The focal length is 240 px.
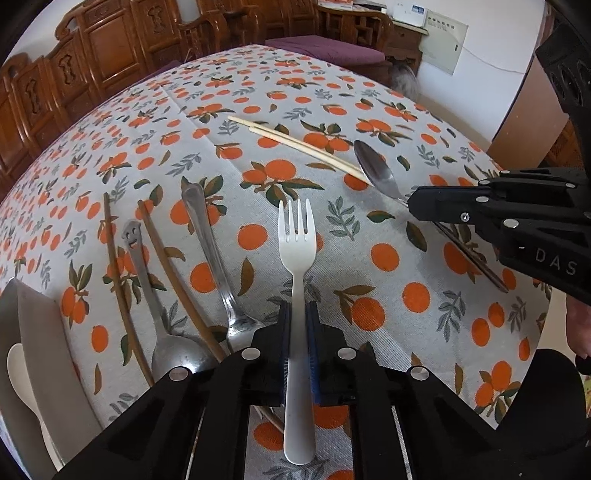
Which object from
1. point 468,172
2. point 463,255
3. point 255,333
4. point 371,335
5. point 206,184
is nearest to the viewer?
point 255,333

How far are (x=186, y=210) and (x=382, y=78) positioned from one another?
45.70 inches

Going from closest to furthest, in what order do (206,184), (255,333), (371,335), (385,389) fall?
1. (385,389)
2. (255,333)
3. (371,335)
4. (206,184)

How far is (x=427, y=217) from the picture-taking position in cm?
12.4

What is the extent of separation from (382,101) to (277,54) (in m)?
0.30

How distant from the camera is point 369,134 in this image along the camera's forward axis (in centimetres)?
22.6

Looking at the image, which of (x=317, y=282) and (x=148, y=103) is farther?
(x=148, y=103)

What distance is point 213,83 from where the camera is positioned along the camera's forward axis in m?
0.31

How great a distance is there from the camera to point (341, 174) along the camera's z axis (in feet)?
0.63

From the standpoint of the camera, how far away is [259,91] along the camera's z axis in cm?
28.3

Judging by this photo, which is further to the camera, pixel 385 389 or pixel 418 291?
pixel 418 291

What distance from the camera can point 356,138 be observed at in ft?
0.73

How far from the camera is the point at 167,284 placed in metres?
0.14

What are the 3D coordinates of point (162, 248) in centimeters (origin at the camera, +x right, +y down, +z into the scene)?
(-9.8, 0.6, 15.3)

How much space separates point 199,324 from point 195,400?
0.07 metres

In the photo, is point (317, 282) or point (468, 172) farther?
point (468, 172)

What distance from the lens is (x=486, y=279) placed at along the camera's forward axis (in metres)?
0.14

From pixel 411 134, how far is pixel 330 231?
0.594 ft

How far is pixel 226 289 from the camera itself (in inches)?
5.47

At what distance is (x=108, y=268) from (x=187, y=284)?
8.1cm

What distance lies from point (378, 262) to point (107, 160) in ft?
1.09

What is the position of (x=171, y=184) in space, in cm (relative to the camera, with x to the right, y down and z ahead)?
(-11.2, -5.1, 18.7)

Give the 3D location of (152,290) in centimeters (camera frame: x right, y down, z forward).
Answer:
(-9.9, 3.4, 13.7)
